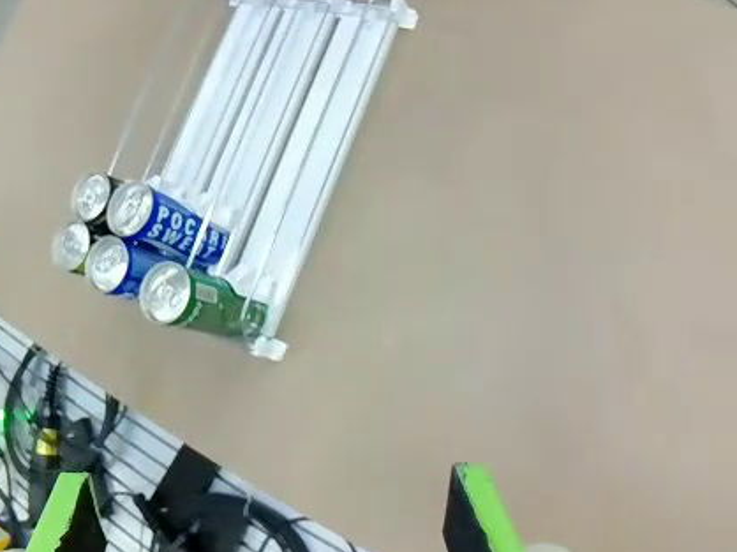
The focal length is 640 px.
The span of the green can @ (177, 298) from edge to edge is 4.6 centimetres.
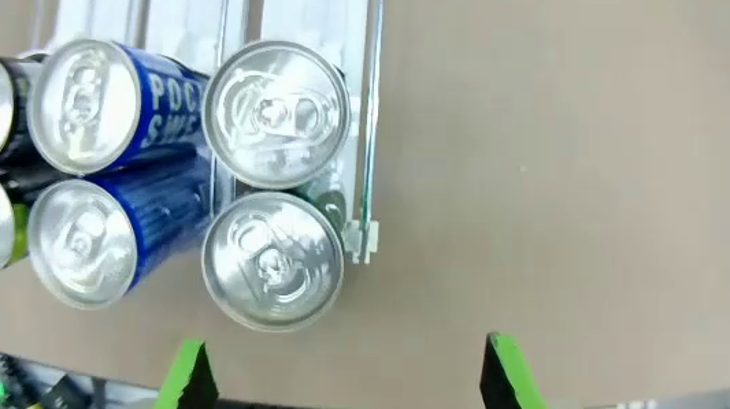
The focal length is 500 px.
The span of the can @ (274, 100) from edge to edge is 5.1 centimetres.
